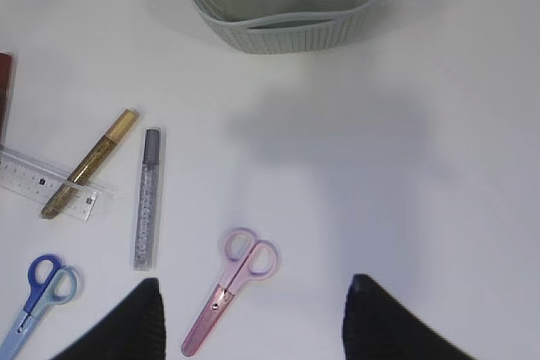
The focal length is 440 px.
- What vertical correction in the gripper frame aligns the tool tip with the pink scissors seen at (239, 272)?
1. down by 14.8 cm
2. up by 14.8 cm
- 1
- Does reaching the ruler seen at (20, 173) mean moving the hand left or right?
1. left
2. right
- 1
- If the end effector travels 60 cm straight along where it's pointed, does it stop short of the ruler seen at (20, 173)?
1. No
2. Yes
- 1
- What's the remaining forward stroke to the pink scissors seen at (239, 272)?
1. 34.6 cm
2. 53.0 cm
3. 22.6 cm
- 3
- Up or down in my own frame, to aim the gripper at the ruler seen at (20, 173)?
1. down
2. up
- 1
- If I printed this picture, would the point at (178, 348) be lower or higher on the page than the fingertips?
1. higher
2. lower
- 2
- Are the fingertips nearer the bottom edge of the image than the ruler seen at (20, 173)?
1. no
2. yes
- 2
